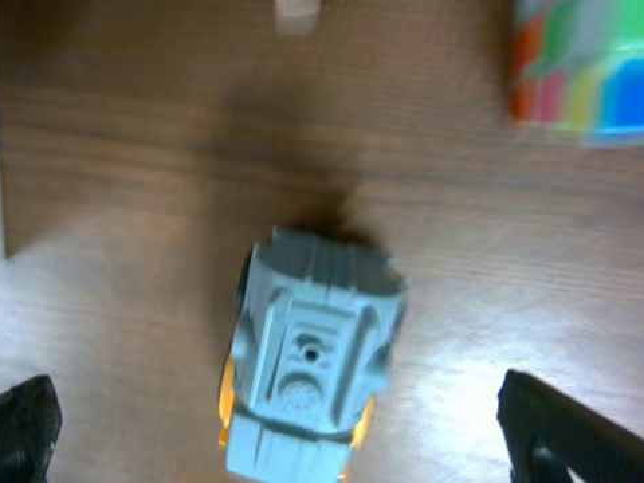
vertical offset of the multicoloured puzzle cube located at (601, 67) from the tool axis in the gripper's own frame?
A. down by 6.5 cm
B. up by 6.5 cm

B

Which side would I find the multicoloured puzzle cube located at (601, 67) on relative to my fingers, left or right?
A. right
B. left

A

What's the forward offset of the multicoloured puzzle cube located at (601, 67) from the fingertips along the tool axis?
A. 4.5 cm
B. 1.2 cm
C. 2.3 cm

A

